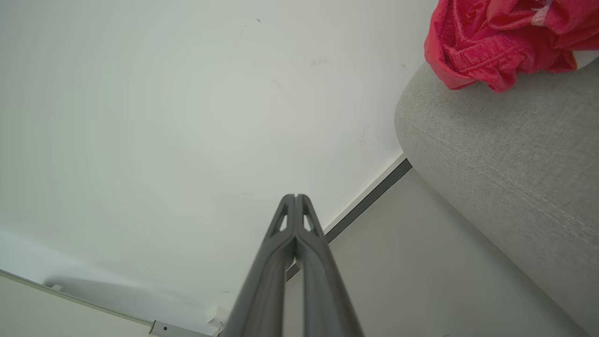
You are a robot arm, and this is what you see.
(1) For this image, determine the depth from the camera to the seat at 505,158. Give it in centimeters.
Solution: The camera is 19.2 cm from the seat at 505,158.
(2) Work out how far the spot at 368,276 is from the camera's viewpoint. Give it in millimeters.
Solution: I'd estimate 646 mm.
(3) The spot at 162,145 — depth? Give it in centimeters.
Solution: I'd say 61.1 cm.
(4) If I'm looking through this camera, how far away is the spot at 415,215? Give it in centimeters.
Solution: Looks like 61.9 cm.
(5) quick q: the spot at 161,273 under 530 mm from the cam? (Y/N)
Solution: N
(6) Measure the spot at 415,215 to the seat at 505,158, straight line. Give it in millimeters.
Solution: roughly 461 mm
